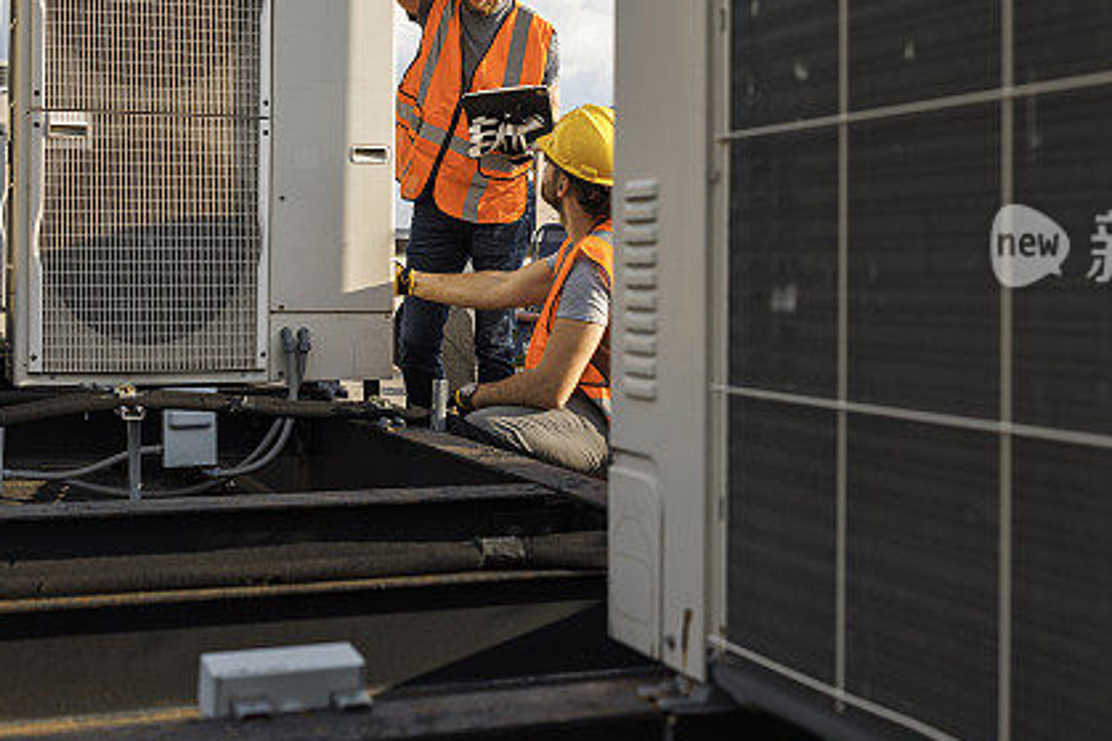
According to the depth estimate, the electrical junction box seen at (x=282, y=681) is 3.3 m from the camera.
